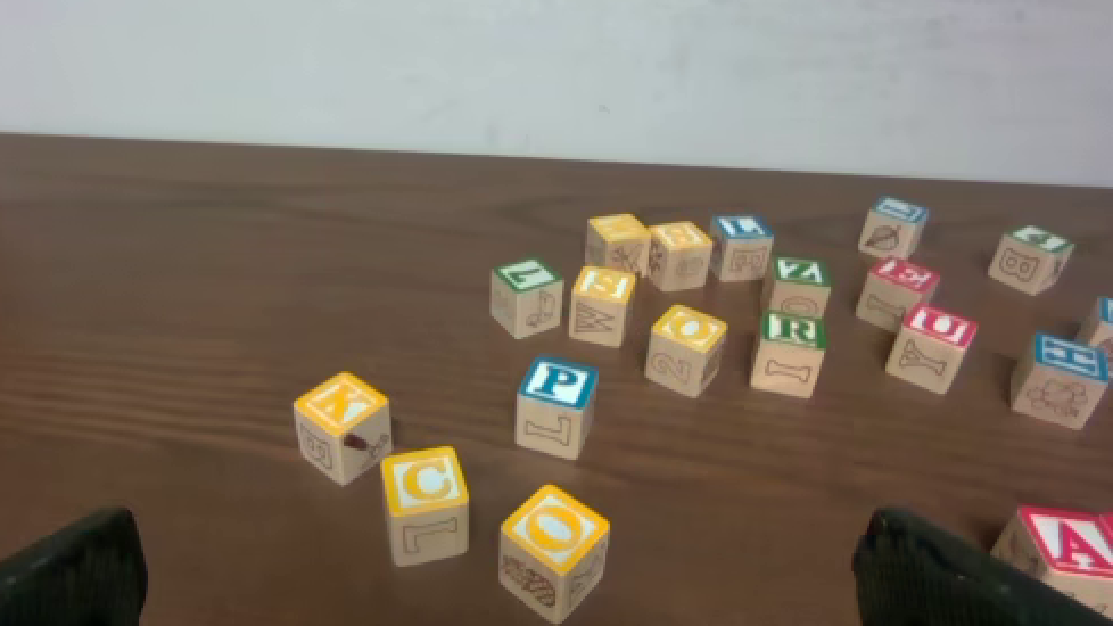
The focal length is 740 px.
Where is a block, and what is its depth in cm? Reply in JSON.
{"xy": [551, 531], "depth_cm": 26.1}
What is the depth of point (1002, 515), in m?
0.308
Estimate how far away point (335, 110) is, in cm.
61.4
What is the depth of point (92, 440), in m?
0.335
